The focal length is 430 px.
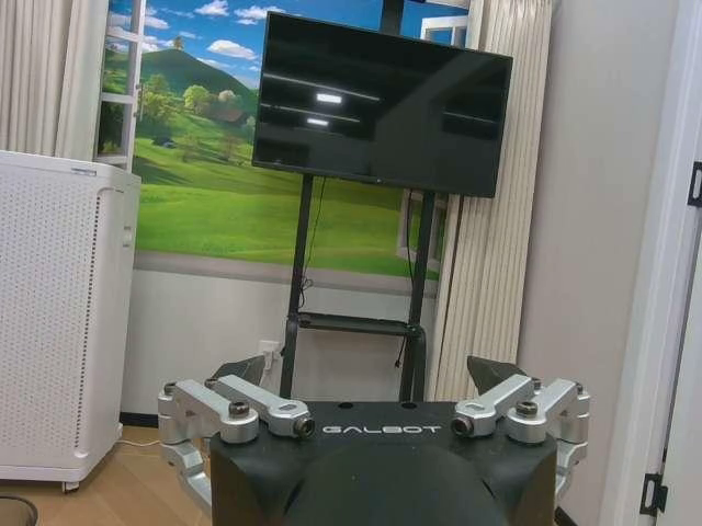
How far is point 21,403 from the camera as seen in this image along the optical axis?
1295mm

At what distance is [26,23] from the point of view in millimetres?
1562

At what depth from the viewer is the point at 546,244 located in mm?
1749

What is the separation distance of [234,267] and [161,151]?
1.867 ft

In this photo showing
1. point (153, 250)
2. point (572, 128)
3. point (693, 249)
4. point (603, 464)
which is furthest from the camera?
point (153, 250)

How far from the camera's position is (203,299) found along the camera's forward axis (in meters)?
1.843

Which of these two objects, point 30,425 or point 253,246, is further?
point 253,246

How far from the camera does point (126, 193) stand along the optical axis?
4.676 feet

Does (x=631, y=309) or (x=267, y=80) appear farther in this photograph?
(x=267, y=80)

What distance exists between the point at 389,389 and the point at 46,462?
4.267 feet

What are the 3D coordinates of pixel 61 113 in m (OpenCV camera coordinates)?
(-1.068, -0.577, 1.594)

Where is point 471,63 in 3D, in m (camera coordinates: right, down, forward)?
(0.480, -0.785, 1.638)

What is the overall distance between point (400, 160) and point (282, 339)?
91.0 centimetres

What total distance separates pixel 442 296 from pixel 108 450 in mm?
1403

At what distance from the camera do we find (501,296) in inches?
71.77

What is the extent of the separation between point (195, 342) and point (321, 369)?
1.847 ft

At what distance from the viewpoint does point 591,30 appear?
1603mm

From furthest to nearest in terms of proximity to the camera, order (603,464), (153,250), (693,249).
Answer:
(153,250) → (603,464) → (693,249)

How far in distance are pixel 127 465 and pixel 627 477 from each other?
1665 millimetres

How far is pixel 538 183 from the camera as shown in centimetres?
183.7

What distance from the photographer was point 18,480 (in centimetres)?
139.5

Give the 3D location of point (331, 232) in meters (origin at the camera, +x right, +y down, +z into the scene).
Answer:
(-0.063, -0.148, 1.878)

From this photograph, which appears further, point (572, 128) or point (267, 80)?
point (572, 128)
